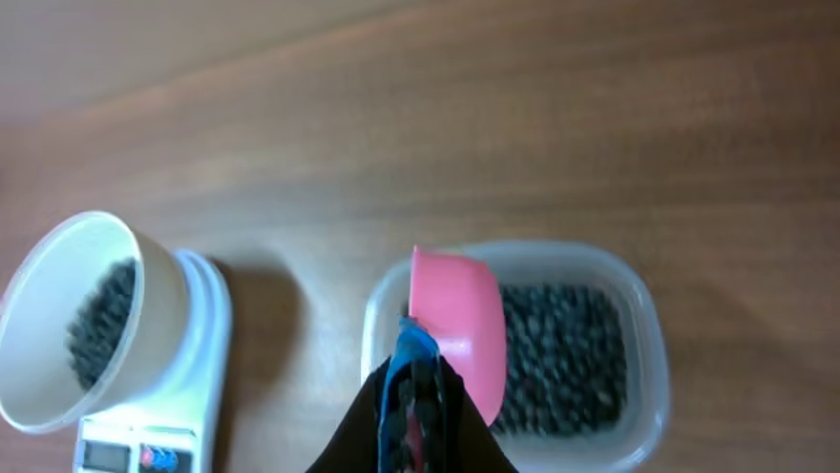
[INFO] gap fingertips the tub at column 645, row 327: 6.3 inches
